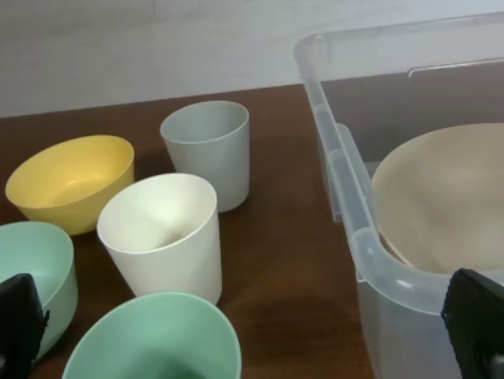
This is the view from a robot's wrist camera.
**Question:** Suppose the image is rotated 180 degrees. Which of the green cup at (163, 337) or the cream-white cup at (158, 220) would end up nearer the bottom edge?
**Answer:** the cream-white cup

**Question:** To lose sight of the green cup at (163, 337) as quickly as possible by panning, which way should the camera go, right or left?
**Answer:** right

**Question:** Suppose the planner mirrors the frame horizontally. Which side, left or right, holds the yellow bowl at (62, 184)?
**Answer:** right

